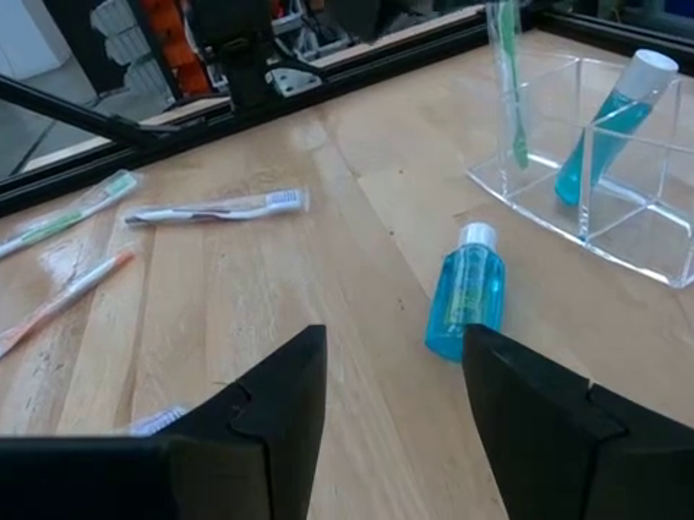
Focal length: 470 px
depth offset pixel (x=431, y=480) relative to pixel (x=473, y=356) (m) ... 0.101
pixel (x=616, y=243) camera depth (m) ... 0.274
nearer the camera, pixel (x=420, y=122) or pixel (x=291, y=208) ... pixel (x=291, y=208)
distance between pixel (x=33, y=265) and pixel (x=616, y=243) (m) ... 0.487
camera-to-pixel (x=127, y=243) distance (m) ... 0.427
pixel (x=33, y=265) z-depth (m) ... 0.441
